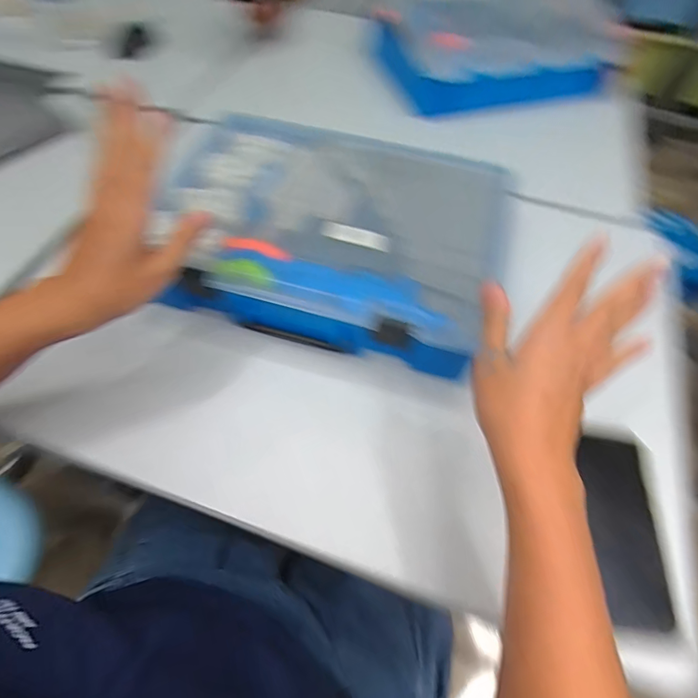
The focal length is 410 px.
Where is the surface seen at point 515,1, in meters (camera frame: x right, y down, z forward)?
(0.275, -0.574, 0.676)

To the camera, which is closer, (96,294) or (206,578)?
(96,294)

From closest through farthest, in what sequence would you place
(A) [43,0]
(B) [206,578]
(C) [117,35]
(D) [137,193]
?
(D) [137,193]
(B) [206,578]
(A) [43,0]
(C) [117,35]

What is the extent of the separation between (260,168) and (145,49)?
488 millimetres

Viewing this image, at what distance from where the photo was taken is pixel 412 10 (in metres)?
0.65

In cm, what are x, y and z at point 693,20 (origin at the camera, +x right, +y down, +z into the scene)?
(89.0, -84.8, 105.8)

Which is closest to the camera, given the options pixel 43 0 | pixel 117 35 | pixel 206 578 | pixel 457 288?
pixel 457 288

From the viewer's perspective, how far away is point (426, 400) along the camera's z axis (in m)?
0.39

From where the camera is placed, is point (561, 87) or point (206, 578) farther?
point (561, 87)

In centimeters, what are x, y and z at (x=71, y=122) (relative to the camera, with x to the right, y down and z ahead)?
(-40.7, -33.3, 60.2)

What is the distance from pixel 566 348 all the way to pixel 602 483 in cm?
18.2

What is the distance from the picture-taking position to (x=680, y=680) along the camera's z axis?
28.3 cm

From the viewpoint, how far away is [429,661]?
422mm

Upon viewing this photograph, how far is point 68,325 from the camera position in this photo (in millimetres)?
301

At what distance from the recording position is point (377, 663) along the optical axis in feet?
1.31

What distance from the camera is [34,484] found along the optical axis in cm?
89.3

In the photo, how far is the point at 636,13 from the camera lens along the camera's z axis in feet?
3.31

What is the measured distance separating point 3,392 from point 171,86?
0.53m

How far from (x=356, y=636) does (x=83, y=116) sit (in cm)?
77.1

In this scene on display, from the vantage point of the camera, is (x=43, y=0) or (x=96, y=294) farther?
(x=43, y=0)

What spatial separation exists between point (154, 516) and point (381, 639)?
288mm

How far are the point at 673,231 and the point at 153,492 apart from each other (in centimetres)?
142.7

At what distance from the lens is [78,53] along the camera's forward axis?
2.225ft
